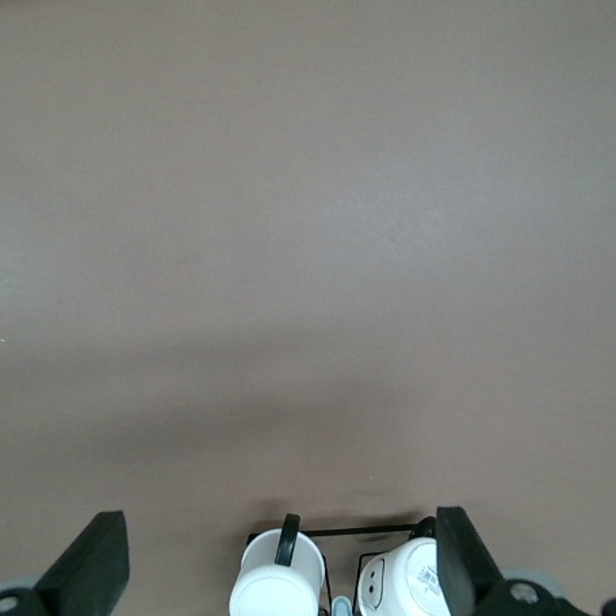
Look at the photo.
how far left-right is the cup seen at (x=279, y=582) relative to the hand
2.3 centimeters to the left.
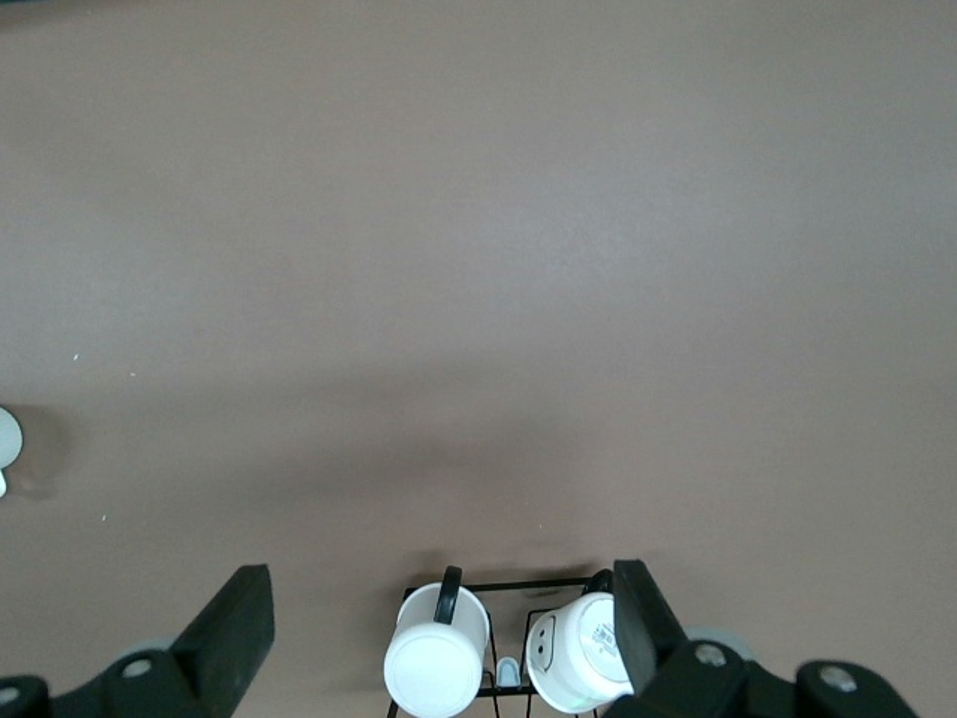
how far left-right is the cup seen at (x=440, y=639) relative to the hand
2.3 centimeters to the left.
